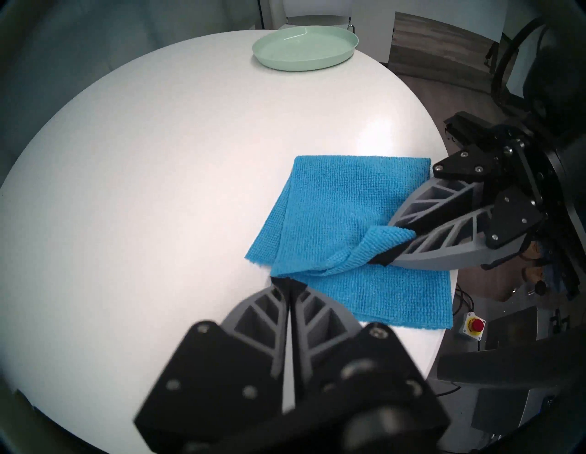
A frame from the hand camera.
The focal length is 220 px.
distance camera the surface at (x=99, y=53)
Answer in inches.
22.3in
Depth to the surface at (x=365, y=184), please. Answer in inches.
7.3in
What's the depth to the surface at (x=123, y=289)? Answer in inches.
6.8in
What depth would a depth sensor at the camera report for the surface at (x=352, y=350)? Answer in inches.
2.6in
